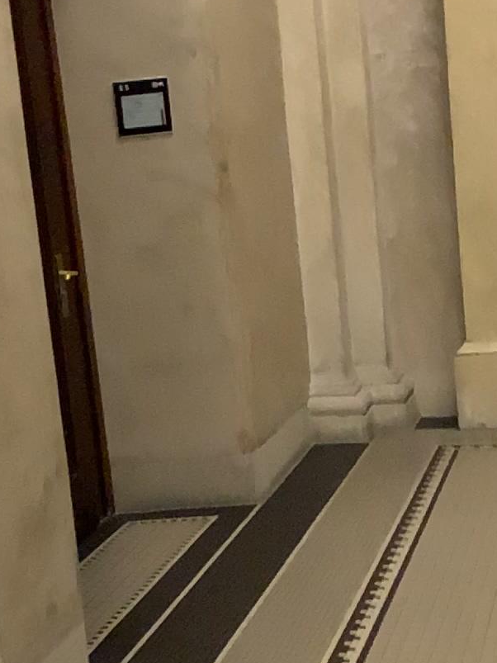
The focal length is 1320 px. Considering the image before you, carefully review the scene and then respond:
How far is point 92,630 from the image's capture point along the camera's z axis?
154 inches

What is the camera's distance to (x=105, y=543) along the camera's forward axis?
4793mm

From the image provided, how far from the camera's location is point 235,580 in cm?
434

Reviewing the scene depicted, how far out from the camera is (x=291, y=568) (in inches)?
174
